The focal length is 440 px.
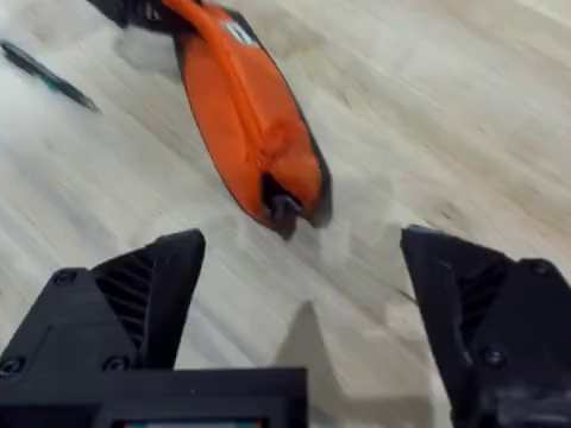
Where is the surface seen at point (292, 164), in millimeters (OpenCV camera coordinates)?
(5, -36, 315)

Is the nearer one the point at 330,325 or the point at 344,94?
the point at 330,325

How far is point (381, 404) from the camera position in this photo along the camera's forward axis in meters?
0.328

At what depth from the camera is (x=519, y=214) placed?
348mm

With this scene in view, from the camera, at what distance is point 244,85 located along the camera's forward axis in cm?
31.5

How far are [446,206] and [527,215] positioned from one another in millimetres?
63

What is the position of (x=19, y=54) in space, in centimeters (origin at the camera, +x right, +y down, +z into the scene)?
(-28.4, -17.1, 47.1)

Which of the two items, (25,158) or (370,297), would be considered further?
(25,158)

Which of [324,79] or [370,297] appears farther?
[324,79]

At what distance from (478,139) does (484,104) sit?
0.116 ft

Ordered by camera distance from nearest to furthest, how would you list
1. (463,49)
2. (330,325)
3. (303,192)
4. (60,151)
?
(303,192) → (330,325) → (463,49) → (60,151)

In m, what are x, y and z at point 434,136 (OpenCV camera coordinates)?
(0.131, -0.069, 0.378)

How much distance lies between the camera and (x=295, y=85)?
41.5 centimetres

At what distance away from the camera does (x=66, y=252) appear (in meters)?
0.407

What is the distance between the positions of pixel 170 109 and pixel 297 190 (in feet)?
0.615

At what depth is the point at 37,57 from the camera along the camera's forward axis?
476 mm

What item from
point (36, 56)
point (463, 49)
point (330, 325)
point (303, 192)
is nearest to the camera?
point (303, 192)

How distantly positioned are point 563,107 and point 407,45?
147mm

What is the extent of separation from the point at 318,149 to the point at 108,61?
24.6cm

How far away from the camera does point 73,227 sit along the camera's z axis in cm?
41.3

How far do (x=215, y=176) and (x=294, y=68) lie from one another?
0.427 ft

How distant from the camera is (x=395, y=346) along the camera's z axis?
33.7 centimetres

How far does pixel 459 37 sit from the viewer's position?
39.9 cm
